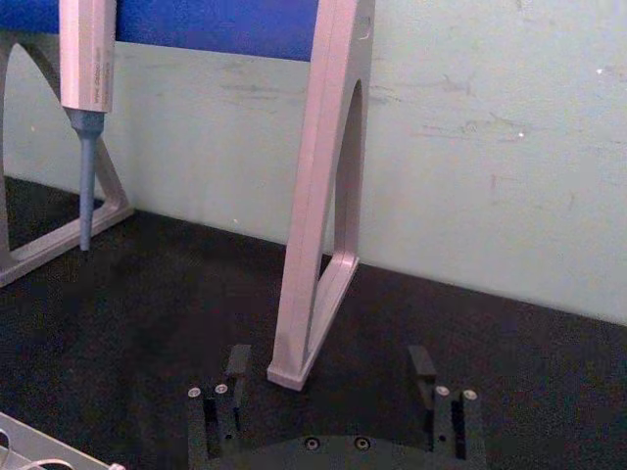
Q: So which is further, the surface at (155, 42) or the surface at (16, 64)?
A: the surface at (16, 64)
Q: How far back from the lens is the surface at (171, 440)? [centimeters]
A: approx. 22.9 centimetres
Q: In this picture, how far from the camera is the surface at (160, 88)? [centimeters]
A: approx. 40.1 centimetres
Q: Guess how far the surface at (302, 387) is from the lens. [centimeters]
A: approx. 26.6 centimetres
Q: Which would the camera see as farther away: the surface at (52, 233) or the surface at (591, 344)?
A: the surface at (52, 233)
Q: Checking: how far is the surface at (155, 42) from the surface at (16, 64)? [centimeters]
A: approx. 33.4 centimetres
